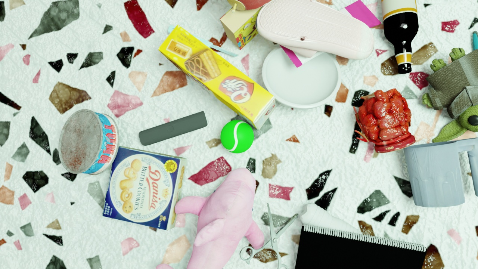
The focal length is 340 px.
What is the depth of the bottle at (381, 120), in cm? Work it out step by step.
Edge pixels: (381, 90), (381, 153)
Real span ≈ 11.5 cm
Apparent span = 153 − 90 = 63 px
Depth = focal length × real span / apparent span = 340 × 11.5 / 63 = 62.1 cm
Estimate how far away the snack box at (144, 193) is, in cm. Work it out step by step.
Edge pixels: (150, 152), (136, 223)
Real span ≈ 14.8 cm
Apparent span = √((150 − 136)² + (223 − 152)²) = 72 px
Depth = focal length × real span / apparent span = 340 × 14.8 / 72 = 69.9 cm
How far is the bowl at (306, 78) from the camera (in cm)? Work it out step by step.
Edge pixels: (262, 77), (340, 77)
Real span ≈ 15.2 cm
Apparent span = 340 − 262 = 78 px
Depth = focal length × real span / apparent span = 340 × 15.2 / 78 = 66.3 cm
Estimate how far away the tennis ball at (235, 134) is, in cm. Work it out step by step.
Edge pixels: (220, 136), (254, 136)
Real span ≈ 6.6 cm
Apparent span = 254 − 220 = 34 px
Depth = focal length × real span / apparent span = 340 × 6.6 / 34 = 66.0 cm
